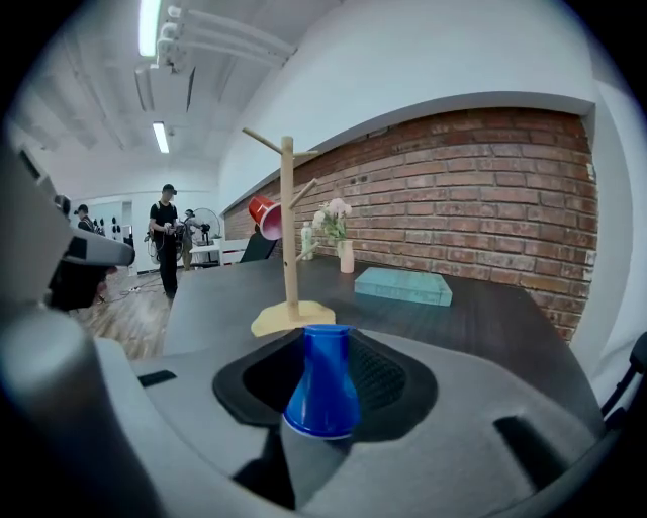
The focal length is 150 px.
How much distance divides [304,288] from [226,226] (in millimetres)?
4320

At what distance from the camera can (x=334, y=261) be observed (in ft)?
2.708

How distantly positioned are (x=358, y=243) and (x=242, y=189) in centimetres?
192.8

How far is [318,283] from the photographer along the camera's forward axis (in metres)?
0.499

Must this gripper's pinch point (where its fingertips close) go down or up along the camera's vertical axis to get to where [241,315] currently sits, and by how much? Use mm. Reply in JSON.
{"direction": "down", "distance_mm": 84}

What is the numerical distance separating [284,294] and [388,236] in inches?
21.50

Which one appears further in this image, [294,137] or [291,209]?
[294,137]

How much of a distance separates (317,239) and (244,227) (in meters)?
1.969

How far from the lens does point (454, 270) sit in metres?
0.497

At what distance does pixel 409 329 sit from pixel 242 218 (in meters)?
2.914

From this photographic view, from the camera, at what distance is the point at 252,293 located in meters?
0.412

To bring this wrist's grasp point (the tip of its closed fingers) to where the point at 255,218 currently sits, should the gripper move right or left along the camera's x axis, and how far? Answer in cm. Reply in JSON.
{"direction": "left", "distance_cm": 11.9}

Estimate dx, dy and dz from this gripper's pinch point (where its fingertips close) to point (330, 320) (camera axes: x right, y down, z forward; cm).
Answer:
(1.8, 7.2, 16.3)

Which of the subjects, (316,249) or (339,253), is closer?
(339,253)

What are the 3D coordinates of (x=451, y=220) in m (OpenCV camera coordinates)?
(0.500, -0.131, 0.487)

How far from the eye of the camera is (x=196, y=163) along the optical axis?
10.686ft

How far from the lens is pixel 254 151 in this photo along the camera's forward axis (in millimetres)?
1516

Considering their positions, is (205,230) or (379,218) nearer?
(379,218)

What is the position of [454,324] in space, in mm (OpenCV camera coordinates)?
(261, 142, 232)

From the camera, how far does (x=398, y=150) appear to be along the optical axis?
1.936 ft

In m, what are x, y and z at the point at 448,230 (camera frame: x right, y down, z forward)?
(0.494, -0.092, 0.501)

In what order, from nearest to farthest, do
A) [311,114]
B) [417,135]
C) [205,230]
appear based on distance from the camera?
[417,135] → [311,114] → [205,230]

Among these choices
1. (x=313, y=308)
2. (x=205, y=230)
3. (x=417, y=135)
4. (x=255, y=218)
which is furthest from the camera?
(x=205, y=230)

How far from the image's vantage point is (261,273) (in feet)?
2.029

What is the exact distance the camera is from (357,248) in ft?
2.744

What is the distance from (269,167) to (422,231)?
1.330 meters

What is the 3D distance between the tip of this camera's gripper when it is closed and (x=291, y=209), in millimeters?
187
